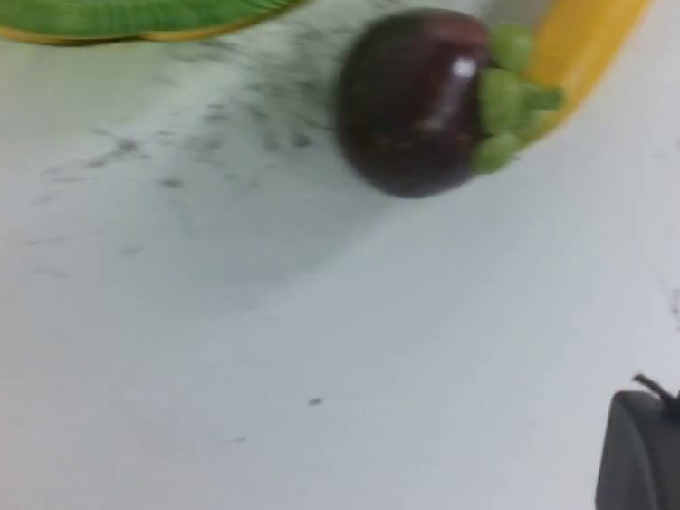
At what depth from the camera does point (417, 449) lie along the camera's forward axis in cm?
29.8

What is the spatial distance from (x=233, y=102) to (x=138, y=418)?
0.121 metres

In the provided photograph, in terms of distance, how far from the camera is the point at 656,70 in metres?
0.318

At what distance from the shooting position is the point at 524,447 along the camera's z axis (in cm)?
30.0

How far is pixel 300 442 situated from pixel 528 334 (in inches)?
3.66

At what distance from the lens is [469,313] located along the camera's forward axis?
0.998 ft

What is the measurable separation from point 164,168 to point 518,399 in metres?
0.156

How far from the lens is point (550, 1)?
317mm

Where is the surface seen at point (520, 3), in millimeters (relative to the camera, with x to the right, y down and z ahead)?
(70, -98, 318)

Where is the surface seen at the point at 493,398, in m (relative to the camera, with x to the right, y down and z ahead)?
(0.056, 0.053, 0.301)

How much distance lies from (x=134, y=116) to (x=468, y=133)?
128 millimetres

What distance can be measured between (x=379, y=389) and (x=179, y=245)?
0.090 metres

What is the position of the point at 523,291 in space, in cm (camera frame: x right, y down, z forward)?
(6.9, 1.4, 30.6)

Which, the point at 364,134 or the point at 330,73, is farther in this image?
the point at 330,73

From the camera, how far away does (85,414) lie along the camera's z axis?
29.3cm

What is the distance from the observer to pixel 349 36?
31.2 cm

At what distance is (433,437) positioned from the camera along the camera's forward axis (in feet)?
0.980

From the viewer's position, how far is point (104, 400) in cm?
29.3

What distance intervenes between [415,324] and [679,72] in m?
0.144
